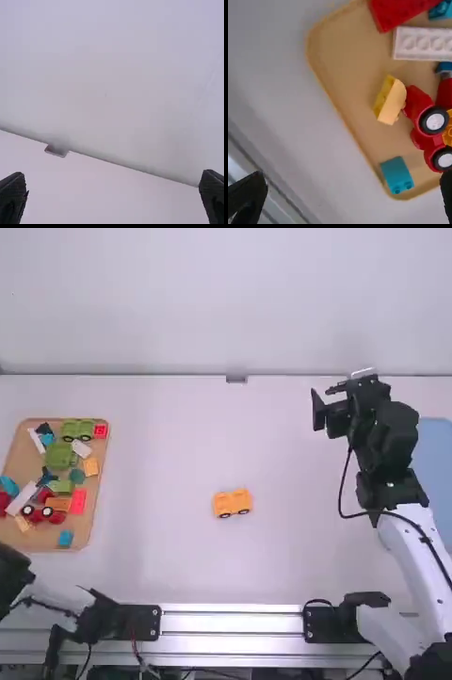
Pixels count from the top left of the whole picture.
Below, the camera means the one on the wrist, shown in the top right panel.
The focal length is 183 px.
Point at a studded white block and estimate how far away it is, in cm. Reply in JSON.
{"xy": [438, 44], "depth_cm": 19.8}
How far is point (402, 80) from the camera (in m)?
0.220
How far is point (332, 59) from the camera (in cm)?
20.6
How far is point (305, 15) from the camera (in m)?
0.190
